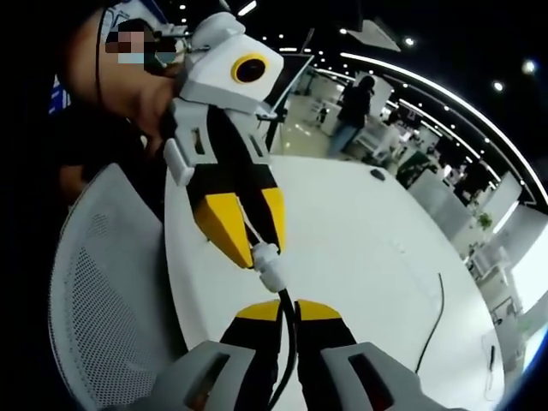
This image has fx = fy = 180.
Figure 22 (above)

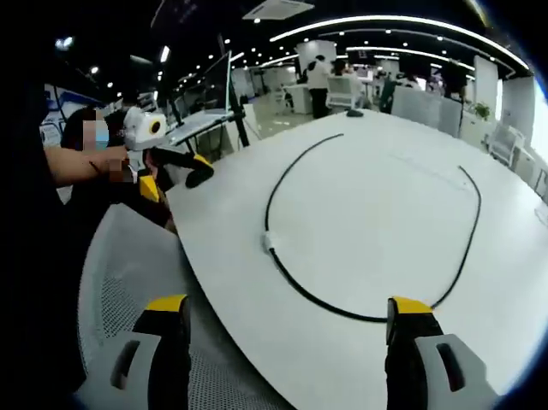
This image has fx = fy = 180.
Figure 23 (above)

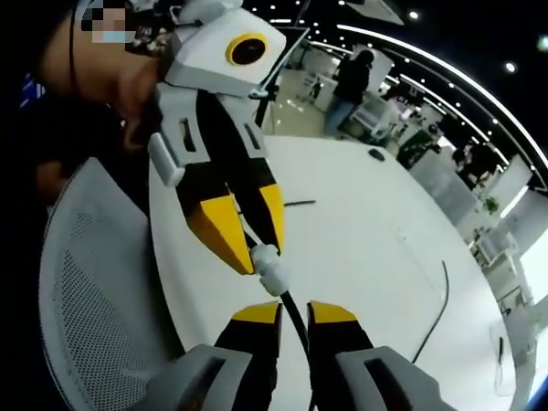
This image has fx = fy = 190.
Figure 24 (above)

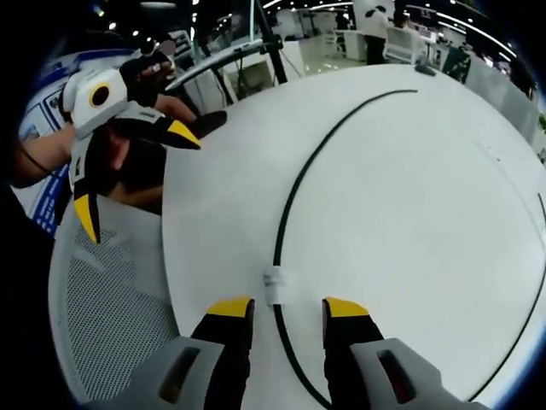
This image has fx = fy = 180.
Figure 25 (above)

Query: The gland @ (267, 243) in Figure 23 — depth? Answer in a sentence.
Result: That's 0.295m.
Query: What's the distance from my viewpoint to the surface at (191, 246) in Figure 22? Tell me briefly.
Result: Close to 0.298m.
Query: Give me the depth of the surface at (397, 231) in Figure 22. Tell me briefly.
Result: 0.559m.
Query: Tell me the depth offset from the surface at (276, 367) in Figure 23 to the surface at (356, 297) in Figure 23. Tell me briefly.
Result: By about 0.052m.
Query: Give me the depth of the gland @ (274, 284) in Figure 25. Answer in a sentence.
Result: It's roughly 0.156m from the lens.
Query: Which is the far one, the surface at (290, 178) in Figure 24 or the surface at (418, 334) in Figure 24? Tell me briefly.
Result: the surface at (290, 178) in Figure 24
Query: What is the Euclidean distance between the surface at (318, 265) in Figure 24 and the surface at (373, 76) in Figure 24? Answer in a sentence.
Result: They're about 5.683m apart.
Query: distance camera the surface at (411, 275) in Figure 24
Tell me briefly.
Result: About 0.391m.
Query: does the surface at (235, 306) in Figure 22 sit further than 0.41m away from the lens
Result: No
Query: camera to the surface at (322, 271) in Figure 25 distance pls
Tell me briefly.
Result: About 0.153m.
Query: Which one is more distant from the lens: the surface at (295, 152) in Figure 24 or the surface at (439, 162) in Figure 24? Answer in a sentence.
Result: The surface at (439, 162) in Figure 24 is further away.
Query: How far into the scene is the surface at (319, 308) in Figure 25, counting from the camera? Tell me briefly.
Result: Roughly 0.136m.
